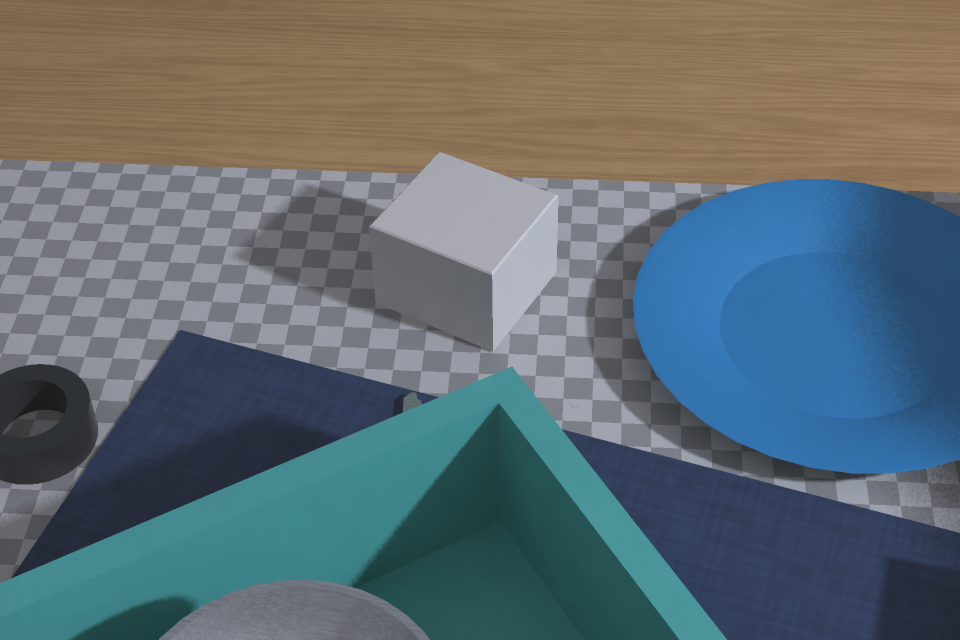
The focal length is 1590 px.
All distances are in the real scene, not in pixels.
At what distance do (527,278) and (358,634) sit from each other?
8.93 inches

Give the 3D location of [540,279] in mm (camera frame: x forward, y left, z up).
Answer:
(728, -28, 19)

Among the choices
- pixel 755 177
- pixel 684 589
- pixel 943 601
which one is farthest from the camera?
pixel 755 177

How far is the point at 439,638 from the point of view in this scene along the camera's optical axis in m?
0.60

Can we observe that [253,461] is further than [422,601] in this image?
Yes

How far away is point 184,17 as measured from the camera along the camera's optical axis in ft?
6.45

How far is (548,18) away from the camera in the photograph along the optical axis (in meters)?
1.95

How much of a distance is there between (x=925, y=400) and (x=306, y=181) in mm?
317

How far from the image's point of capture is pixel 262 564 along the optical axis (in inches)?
22.72

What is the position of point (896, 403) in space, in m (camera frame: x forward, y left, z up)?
(0.679, -0.178, -0.036)

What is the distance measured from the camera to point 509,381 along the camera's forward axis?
59.4 cm

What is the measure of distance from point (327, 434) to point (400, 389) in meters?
0.04

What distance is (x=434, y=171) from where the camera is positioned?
2.368 feet

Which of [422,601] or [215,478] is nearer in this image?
[422,601]

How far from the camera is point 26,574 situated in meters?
0.54

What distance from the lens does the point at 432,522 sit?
2.016ft

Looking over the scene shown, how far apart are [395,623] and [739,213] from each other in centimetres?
31.3
